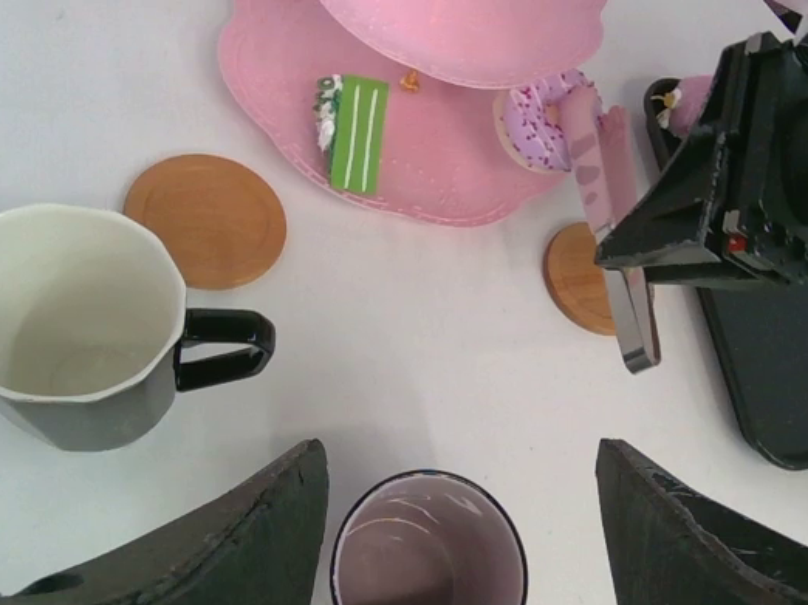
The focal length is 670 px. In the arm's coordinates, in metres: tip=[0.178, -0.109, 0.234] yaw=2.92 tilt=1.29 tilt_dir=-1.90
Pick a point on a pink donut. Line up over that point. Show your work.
Pink donut: at (531, 135)
Where the gripper would land: (311, 566)
Error right in the picture ~ 0.097 m
Error up in the picture ~ 0.243 m
Picture right, in the arm's axes = (cos(yaw), sin(yaw)) = (cos(2.92), sin(2.92)) = (-0.976, 0.220)
Picture up, in the arm's axes = (-sin(yaw), cos(yaw)) = (-0.220, -0.976)
Move = error right * picture right + error up * picture up = 0.097 * (-0.976, 0.220) + 0.243 * (-0.220, -0.976) = (-0.148, -0.216) m
New position = tip + move = (0.178, -0.109) + (-0.148, -0.216) = (0.030, -0.325) m
Length of the move = sqrt((-0.148)**2 + (-0.216)**2) = 0.262 m
Lined up before moving (within 0.02 m)? 0.262 >= 0.02, so no
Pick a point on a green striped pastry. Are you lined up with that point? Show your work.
Green striped pastry: at (362, 104)
Where the gripper would land: (311, 566)
Error right in the picture ~ 0.001 m
Error up in the picture ~ 0.269 m
Picture right, in the arm's axes = (cos(yaw), sin(yaw)) = (cos(2.92), sin(2.92)) = (-0.976, 0.220)
Picture up, in the arm's axes = (-sin(yaw), cos(yaw)) = (-0.220, -0.976)
Move = error right * picture right + error up * picture up = 0.001 * (-0.976, 0.220) + 0.269 * (-0.220, -0.976) = (-0.060, -0.262) m
New position = tip + move = (0.178, -0.109) + (-0.060, -0.262) = (0.118, -0.371) m
Length of the move = sqrt((-0.060)**2 + (-0.262)**2) = 0.269 m
Lined up (within 0.02 m)? 0.269 >= 0.02, so no
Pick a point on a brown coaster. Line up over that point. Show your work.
Brown coaster: at (203, 201)
Where the gripper would land: (311, 566)
Error right in the picture ~ -0.082 m
Error up in the picture ~ 0.205 m
Picture right, in the arm's axes = (cos(yaw), sin(yaw)) = (cos(2.92), sin(2.92)) = (-0.976, 0.220)
Picture up, in the arm's axes = (-sin(yaw), cos(yaw)) = (-0.220, -0.976)
Move = error right * picture right + error up * picture up = -0.082 * (-0.976, 0.220) + 0.205 * (-0.220, -0.976) = (0.035, -0.218) m
New position = tip + move = (0.178, -0.109) + (0.035, -0.218) = (0.213, -0.327) m
Length of the move = sqrt(0.035**2 + (-0.218)**2) = 0.221 m
Lined up before moving (within 0.02 m)? 0.221 >= 0.02, so no
